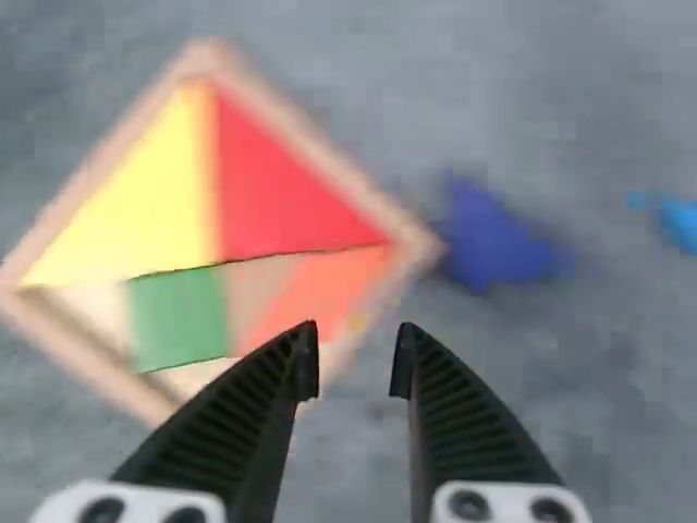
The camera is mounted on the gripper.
* **point (194,254) observed depth (cm):** 18.8
* **point (648,204) distance from viewpoint (cm):** 20.8
* **point (659,68) / point (562,308) distance (cm):** 10.8
* **depth to point (123,185) (cm):** 18.6
* **est. distance point (639,449) to point (194,254) (cm):** 20.5
* **Euclidean point (123,185)–point (648,204) (cm):** 21.1
* **viewer distance to point (659,68) (cm):** 20.6
* **point (562,308) z-depth (cm):** 20.8
